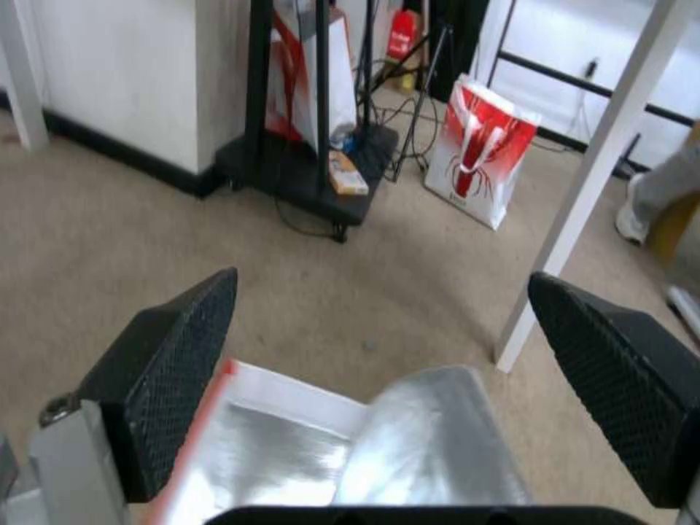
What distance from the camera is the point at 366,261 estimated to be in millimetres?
908

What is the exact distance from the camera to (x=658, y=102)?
2.29 m

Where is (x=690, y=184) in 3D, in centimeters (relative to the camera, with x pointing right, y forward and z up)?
(117.8, 121.2, 20.9)

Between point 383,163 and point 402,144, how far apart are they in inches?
17.42

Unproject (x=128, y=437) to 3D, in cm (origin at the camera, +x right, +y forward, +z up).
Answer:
(-4.3, 6.7, -2.5)

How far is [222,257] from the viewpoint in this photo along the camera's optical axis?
2.560 feet

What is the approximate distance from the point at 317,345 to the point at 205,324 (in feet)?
1.95

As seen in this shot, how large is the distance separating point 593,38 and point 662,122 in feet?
2.00

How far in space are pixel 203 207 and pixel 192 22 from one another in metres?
0.32

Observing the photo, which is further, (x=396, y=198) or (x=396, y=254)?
(x=396, y=198)

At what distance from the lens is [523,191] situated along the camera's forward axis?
1.57 m

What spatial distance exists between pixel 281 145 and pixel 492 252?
701mm

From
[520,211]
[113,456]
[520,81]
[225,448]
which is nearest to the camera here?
[113,456]

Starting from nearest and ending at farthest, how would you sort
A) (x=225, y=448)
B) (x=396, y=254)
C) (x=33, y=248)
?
(x=225, y=448), (x=33, y=248), (x=396, y=254)

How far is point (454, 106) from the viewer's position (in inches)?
46.93

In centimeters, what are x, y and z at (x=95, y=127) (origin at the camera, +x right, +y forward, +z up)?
(-67.3, 91.8, 27.0)

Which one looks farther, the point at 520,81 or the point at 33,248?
the point at 520,81

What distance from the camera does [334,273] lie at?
2.763 feet

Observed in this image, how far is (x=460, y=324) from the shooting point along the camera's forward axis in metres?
0.83

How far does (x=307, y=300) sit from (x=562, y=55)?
2.46 m

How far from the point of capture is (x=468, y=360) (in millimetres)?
752

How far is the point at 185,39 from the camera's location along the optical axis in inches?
30.32

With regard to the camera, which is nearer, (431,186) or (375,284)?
(375,284)
